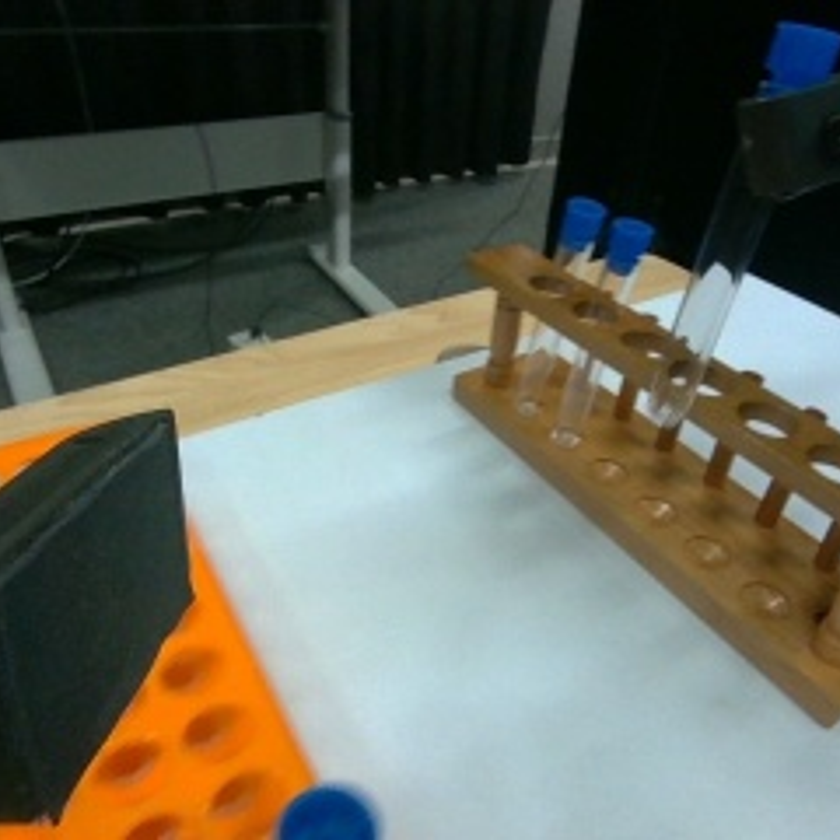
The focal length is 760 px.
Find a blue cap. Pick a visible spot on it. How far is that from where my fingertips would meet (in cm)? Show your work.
Where the fingertips would meet: pixel (513, 471), depth ≈ 11.4 cm
Blue cap: pixel (806, 47), depth ≈ 18.6 cm
Ahead = object depth − fingertip depth = 18.6 − 11.4 = 7.2 cm
Right of the fingertips ≈ 7.9 cm
Down from the fingertips ≈ -10.0 cm
Total distance = √(ahead² + right² + down²) = √(7.2² + 7.9² + (-10.0)²) = 14.6 cm
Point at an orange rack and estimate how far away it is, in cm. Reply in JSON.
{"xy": [197, 771], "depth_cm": 19.2}
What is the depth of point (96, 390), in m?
0.440
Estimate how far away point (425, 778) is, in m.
0.246
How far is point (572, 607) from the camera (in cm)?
30.9
